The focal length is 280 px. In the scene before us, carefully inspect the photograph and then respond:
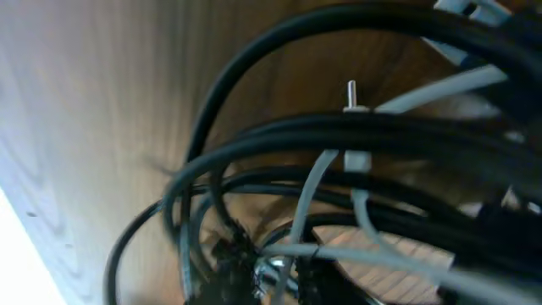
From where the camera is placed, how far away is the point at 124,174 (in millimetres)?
166

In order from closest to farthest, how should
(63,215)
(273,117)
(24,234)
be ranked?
1. (273,117)
2. (63,215)
3. (24,234)

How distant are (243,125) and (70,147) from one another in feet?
0.481

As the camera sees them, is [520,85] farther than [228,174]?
No

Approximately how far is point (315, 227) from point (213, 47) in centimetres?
7.8

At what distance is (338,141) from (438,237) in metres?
0.049

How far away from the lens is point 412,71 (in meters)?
0.070

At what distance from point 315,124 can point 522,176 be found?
5.0cm

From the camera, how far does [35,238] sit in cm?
37.6

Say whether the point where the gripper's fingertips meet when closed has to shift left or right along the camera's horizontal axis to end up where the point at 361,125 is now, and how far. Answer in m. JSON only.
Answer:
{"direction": "right", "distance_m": 0.023}

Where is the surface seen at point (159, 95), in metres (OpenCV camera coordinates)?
(-0.046, -0.024, 0.117)

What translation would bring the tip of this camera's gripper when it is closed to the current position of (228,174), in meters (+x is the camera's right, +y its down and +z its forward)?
(-0.017, -0.025, 0.020)

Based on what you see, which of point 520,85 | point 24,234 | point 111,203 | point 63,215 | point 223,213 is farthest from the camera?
point 24,234

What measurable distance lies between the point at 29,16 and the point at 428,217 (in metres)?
0.192

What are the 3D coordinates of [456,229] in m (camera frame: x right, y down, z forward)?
(0.057, 0.024, 0.083)

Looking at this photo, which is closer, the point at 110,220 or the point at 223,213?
the point at 223,213

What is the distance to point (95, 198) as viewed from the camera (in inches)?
8.10

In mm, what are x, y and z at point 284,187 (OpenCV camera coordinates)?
(6, 14, 105)

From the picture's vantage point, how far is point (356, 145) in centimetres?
6.8

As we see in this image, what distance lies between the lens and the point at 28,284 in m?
0.469

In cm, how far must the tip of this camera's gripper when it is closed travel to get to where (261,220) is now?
3.7

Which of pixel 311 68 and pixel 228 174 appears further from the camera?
pixel 228 174

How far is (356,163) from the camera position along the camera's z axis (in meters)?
0.087

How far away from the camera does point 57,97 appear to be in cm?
15.8

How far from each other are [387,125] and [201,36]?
2.60 inches

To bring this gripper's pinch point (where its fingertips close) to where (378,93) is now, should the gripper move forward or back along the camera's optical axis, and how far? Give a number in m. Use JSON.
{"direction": "back", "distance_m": 0.019}

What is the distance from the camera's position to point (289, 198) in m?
0.115
